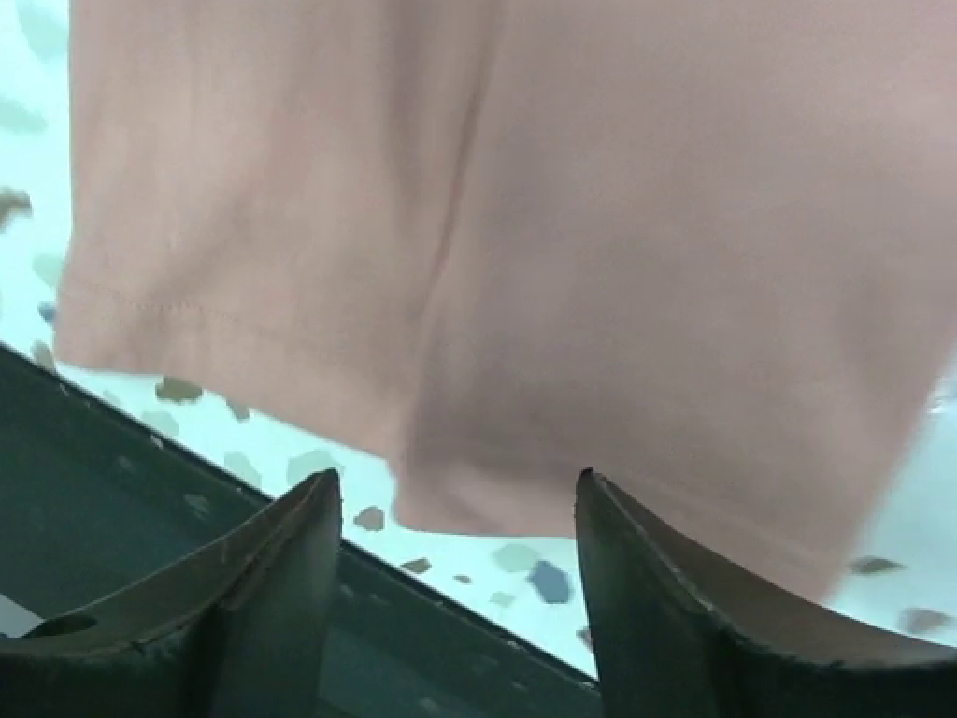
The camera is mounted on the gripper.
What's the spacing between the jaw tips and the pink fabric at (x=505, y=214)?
6.9 centimeters
